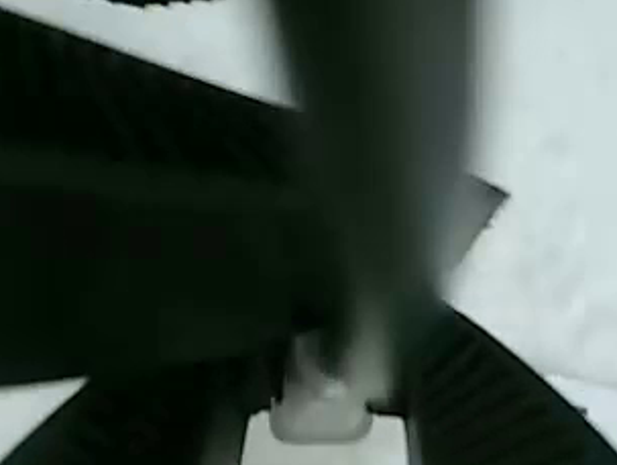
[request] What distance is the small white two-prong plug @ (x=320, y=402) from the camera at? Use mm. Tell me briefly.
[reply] I'd estimate 131 millimeters.
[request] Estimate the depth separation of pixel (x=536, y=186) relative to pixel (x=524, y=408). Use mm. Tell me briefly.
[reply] The gap is 176 millimeters.
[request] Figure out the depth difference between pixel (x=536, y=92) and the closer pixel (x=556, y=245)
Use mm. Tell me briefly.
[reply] I'd say 39 millimeters.
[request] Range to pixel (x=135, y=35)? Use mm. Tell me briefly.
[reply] Depth: 340 millimeters.
